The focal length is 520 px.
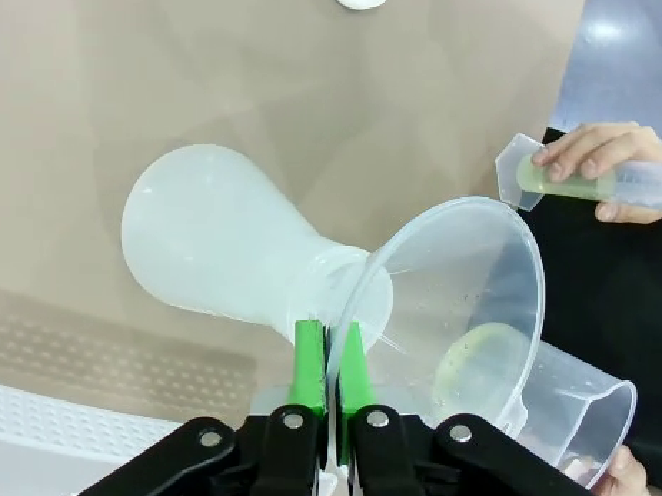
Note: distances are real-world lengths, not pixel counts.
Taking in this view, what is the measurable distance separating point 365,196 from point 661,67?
2877mm

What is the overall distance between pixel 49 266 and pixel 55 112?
93 millimetres

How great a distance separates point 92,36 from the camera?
264 mm

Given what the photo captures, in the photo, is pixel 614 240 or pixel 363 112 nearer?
pixel 363 112

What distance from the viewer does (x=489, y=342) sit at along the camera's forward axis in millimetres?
181

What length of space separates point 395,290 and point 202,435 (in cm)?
10.2

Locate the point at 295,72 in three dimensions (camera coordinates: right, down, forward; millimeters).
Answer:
(-24, -121, 341)

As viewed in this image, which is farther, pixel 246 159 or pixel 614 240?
pixel 614 240

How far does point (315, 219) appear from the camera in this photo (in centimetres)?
38.1

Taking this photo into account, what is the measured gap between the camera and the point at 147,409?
34.3cm

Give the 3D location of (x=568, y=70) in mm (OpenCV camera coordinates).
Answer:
(978, -713, 1882)

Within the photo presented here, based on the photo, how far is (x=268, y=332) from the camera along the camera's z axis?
1.259 feet

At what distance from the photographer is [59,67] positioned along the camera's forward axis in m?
0.258

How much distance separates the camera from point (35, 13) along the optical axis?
0.241 m

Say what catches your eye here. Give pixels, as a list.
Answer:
- frosted conical flask [215,253]
- clear plastic funnel [463,280]

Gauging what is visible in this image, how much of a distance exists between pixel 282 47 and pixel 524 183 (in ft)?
0.752

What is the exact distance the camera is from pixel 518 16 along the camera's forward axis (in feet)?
1.473

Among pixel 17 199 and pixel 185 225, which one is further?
pixel 185 225
